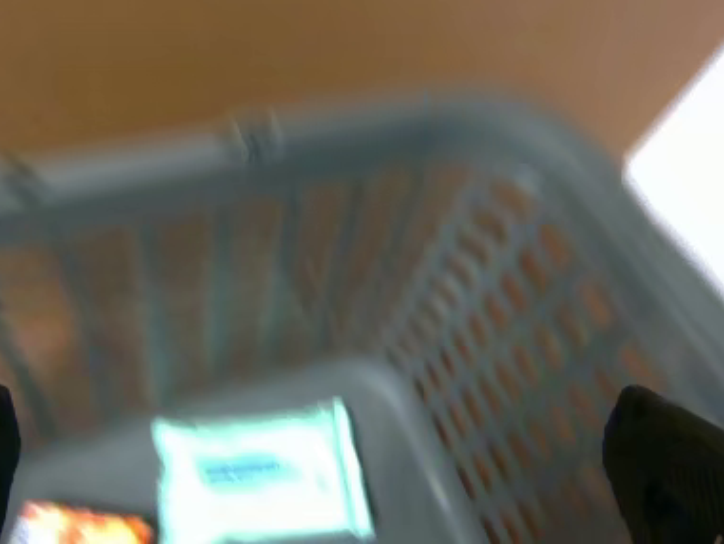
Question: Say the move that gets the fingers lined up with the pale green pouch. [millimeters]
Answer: left by 28 millimetres, down by 249 millimetres

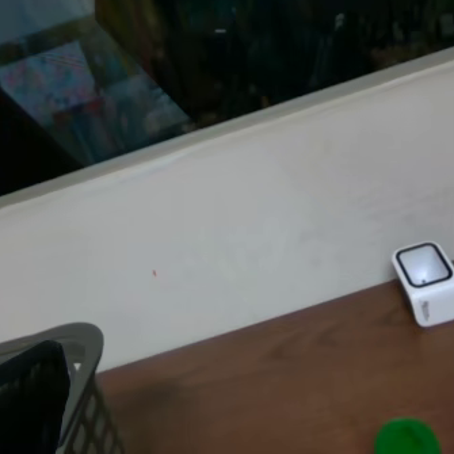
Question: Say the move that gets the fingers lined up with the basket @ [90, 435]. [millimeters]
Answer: left by 157 millimetres, down by 292 millimetres

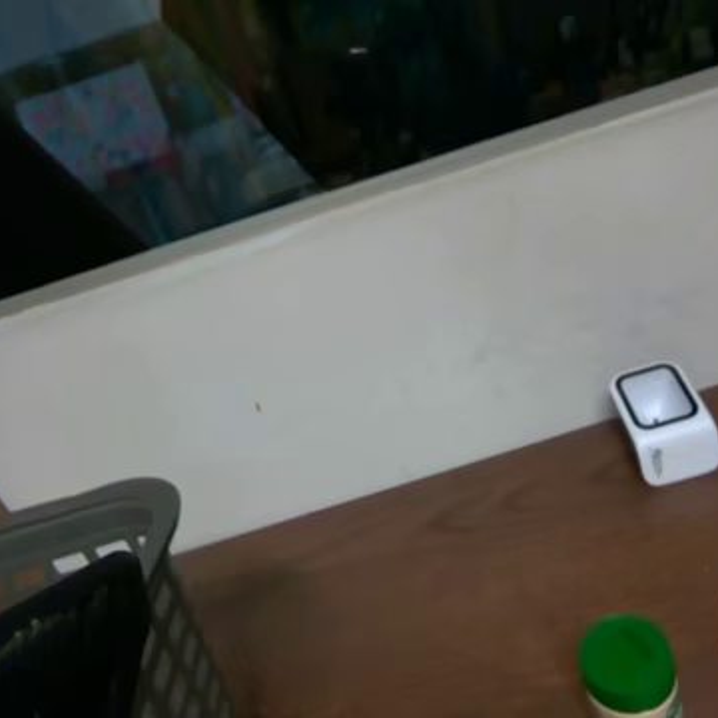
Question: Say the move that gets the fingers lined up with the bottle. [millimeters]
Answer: right by 135 millimetres, down by 316 millimetres

